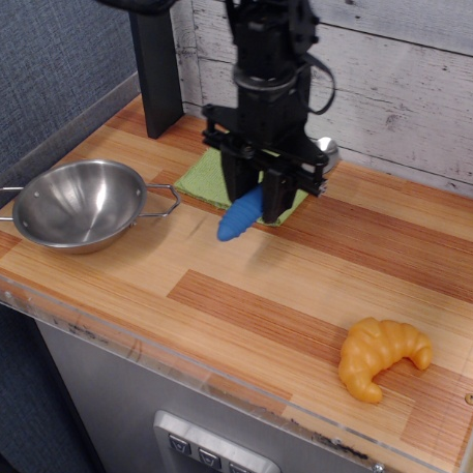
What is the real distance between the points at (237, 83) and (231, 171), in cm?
7.6
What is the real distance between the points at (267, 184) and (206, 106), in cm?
7.3
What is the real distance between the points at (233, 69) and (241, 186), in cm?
9.5
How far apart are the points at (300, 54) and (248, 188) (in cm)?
12.1
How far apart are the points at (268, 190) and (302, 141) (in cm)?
4.2
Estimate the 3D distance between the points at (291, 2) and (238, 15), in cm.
4.7
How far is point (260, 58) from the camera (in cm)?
37.5
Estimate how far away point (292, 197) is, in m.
0.457
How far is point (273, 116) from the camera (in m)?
0.398
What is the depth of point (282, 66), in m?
0.380
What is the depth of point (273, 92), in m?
0.382
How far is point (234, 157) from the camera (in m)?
0.434
